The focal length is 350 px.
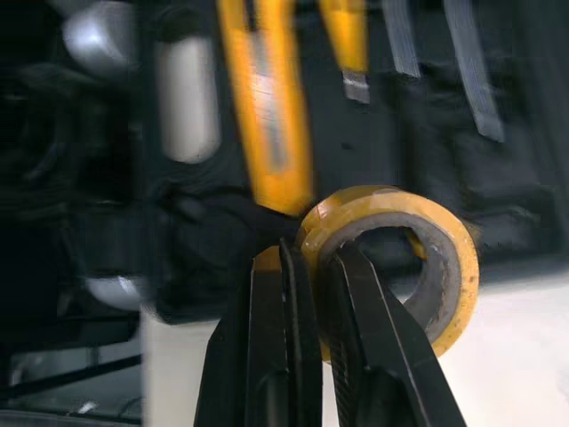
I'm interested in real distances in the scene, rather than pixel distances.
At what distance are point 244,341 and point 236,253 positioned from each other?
102mm

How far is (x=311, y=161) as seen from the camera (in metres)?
0.16

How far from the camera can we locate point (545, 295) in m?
0.15

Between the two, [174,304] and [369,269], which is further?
[174,304]

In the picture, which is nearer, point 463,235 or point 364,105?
point 463,235

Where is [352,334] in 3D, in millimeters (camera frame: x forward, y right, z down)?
(63, 12, 21)

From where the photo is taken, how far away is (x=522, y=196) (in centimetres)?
14.2

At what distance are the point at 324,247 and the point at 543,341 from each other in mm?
128

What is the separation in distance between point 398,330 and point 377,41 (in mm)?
146

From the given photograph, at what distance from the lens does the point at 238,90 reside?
168 mm

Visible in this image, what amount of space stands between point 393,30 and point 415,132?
52 mm

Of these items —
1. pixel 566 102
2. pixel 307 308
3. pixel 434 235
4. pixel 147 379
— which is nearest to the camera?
pixel 307 308

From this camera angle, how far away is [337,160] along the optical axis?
0.16 meters

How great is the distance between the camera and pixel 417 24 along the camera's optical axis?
0.16 meters

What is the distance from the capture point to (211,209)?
16.8cm

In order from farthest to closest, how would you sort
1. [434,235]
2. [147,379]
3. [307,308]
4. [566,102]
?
[147,379] > [566,102] > [434,235] > [307,308]

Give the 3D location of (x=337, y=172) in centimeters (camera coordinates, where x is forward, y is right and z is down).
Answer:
(15.9, 2.5, -2.0)

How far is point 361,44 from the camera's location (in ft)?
0.54

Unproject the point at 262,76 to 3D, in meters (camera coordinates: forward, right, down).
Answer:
(0.164, -0.010, -0.066)

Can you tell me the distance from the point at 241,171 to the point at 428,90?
9.3 cm

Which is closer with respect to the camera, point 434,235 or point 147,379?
point 434,235

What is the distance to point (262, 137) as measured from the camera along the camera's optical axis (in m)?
0.16

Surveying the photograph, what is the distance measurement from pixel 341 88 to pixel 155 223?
0.11 metres
